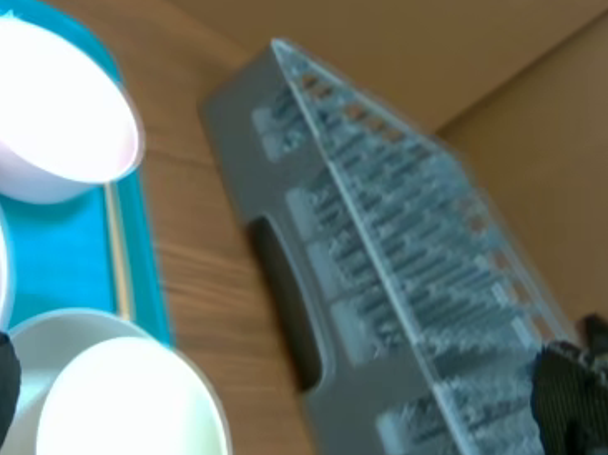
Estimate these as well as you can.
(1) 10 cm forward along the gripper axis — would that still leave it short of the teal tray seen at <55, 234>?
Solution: Yes
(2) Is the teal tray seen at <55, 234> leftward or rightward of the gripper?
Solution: Left
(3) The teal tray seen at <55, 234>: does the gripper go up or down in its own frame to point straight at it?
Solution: Down
